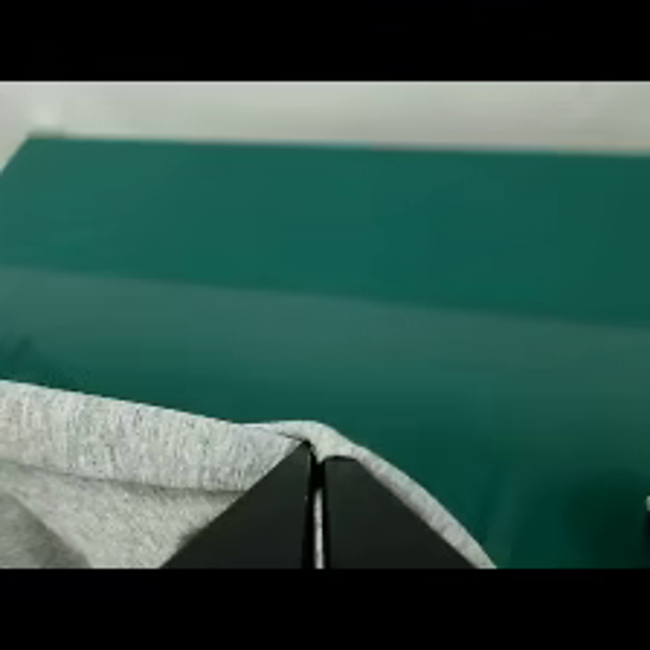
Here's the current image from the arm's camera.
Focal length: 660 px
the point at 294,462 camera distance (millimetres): 150
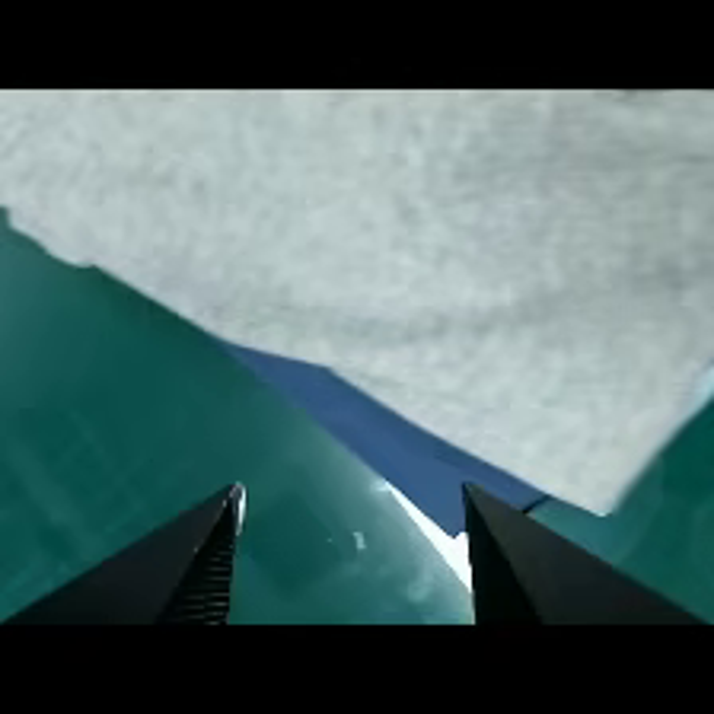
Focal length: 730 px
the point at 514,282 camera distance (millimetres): 272
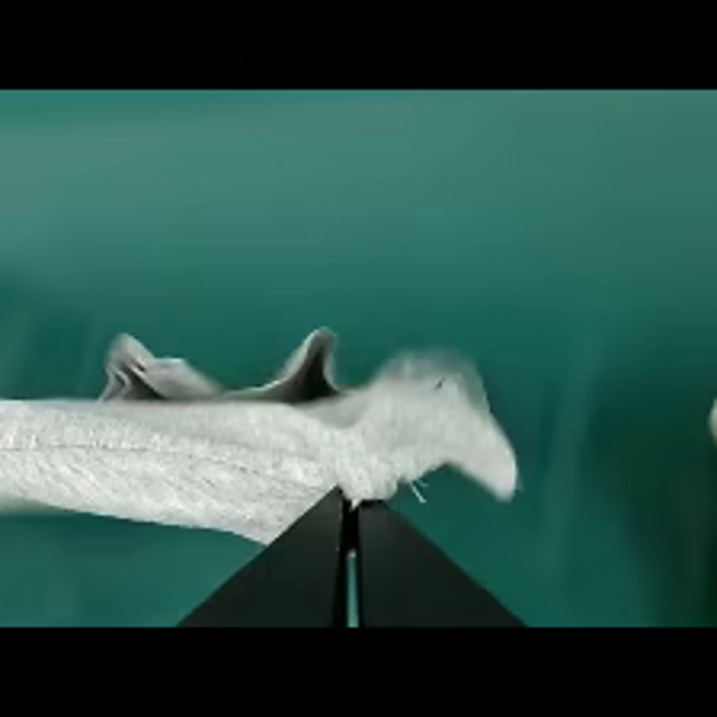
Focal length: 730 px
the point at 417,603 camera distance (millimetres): 109
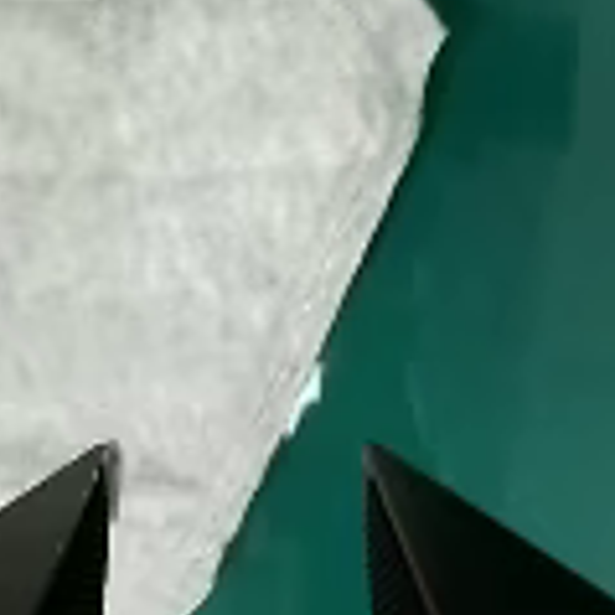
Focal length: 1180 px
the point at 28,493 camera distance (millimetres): 146
